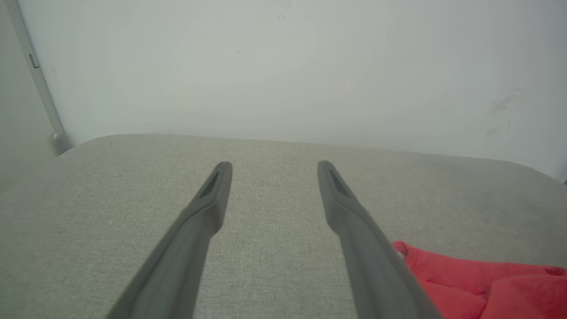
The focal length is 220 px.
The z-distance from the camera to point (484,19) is 0.55m.
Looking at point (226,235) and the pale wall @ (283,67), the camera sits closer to point (226,235).
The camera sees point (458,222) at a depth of 0.29m.
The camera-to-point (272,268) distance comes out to 0.22m.
